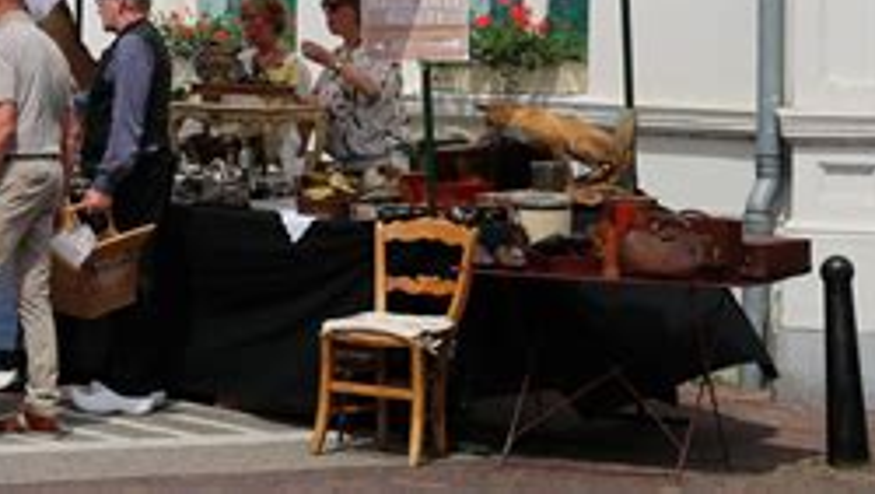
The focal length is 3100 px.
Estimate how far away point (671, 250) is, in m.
11.10
